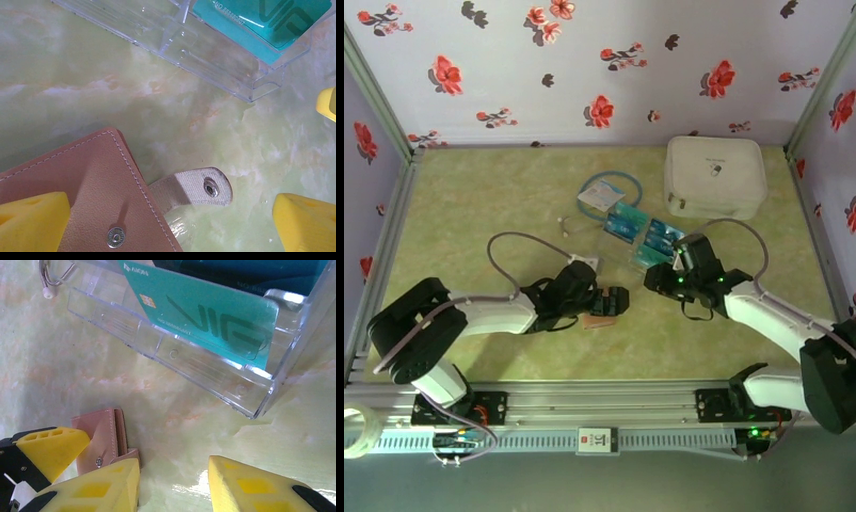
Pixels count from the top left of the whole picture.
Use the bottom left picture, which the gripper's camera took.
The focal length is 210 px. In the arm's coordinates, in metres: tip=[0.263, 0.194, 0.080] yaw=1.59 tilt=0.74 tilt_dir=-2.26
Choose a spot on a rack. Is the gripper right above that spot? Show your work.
Rack: at (173, 354)
Going straight down, the gripper lands at: (226, 436)
Error right in the picture ≈ -0.041 m
Error up in the picture ≈ 0.064 m
Picture right, in the arm's axes = (cos(yaw), sin(yaw)) = (cos(1.59), sin(1.59)) = (-0.019, 1.000)
Picture up, in the arm's axes = (-sin(yaw), cos(yaw)) = (-1.000, -0.019)
Move = error right × picture right + error up × picture up = -0.041 × (-0.019, 1.000) + 0.064 × (-1.000, -0.019) = (-0.063, -0.042) m
New position = tip + move = (0.263, 0.194) + (-0.063, -0.042) = (0.200, 0.152) m
Distance to move = √((-0.063)² + (-0.042)²) = 0.076 m
Lined up (within 0.02 m)? 0.076 ≥ 0.02, so no
